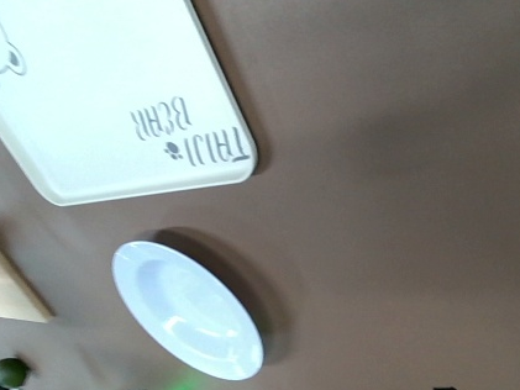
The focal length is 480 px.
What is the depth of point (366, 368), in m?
0.52
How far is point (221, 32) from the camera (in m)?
0.36
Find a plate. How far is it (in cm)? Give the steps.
Location: (177, 300)
Endpoints: (122, 245), (252, 375)
Size in pixels = √((252 - 122)² + (375 - 245)²) = 184 px
Actual size ≈ 22.0 cm
Depth = focal length · actual size / size in pixels = 480 · 22.0 / 184 = 57.4 cm
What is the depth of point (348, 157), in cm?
37.5
